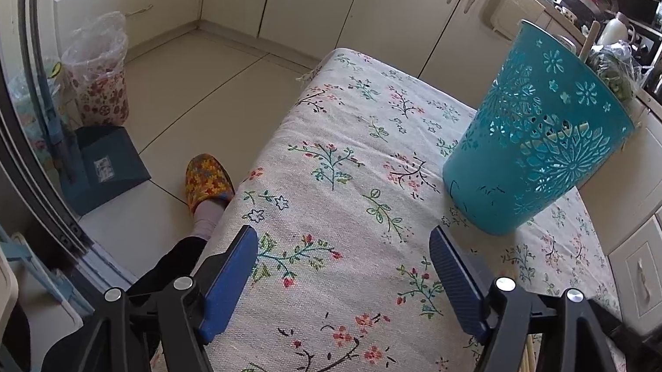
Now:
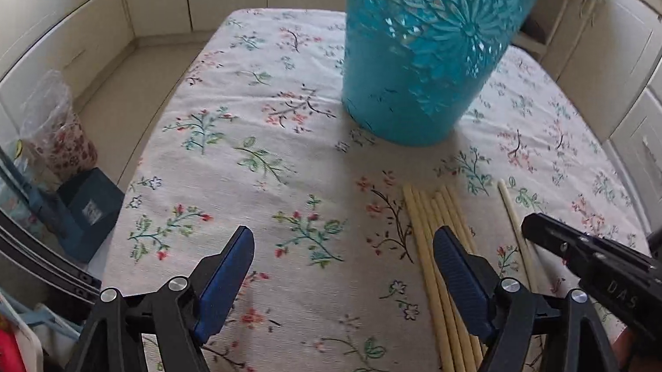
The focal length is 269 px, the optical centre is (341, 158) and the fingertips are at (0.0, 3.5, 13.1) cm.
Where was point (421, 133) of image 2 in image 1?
[499, 225]
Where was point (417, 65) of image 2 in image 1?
[530, 179]
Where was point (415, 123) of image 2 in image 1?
[500, 217]
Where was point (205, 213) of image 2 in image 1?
[336, 250]
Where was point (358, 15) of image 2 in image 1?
[501, 124]
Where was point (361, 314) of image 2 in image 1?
[449, 358]
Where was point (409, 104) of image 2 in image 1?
[506, 203]
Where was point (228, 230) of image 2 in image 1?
[359, 273]
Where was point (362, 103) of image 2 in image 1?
[468, 189]
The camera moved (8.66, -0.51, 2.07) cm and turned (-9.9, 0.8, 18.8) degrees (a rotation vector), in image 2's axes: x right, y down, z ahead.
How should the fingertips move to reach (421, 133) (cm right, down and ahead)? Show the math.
In image 1: (499, 225)
Lens distortion: too large to triangulate
Depth by eye ≈ 18.5 cm
Right of the camera ≈ 5.7 cm
Down from the camera ≈ -1.8 cm
Offset = (right, down, depth) − fingertips = (5.7, -1.8, 18.5) − (0.0, 3.5, 13.1) = (5.7, -5.3, 5.4) cm
Between the fingers? no
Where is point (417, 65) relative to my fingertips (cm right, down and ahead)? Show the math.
In image 1: (530, 179)
Lens distortion: too large to triangulate
Depth by eye ≈ 14.0 cm
Right of the camera ≈ 4.3 cm
Down from the camera ≈ -5.2 cm
Offset = (right, down, depth) − fingertips = (4.3, -5.2, 14.0) − (0.0, 3.5, 13.1) = (4.3, -8.7, 0.9) cm
Between the fingers? no
